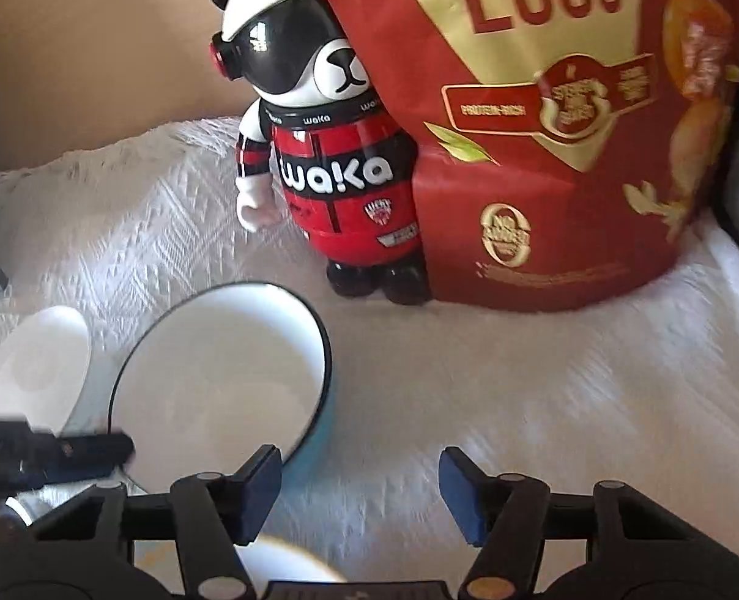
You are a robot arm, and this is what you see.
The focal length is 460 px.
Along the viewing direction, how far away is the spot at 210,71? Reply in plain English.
The spot at 210,71 sits about 338 mm away.
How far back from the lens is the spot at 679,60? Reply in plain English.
I'd say 173 mm.
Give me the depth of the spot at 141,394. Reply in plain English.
253 mm from the camera.
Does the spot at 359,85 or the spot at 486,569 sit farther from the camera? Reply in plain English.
The spot at 359,85 is deeper.
